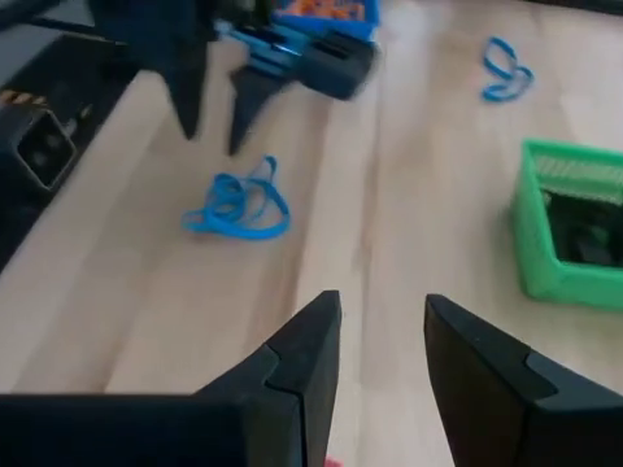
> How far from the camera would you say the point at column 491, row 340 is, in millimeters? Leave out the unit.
74
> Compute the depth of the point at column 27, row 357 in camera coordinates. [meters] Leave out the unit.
0.246
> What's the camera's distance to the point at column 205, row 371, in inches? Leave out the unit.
9.6
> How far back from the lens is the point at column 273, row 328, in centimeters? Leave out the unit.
26.1
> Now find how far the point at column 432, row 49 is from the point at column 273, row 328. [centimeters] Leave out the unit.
36.7
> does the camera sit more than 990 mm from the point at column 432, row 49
no
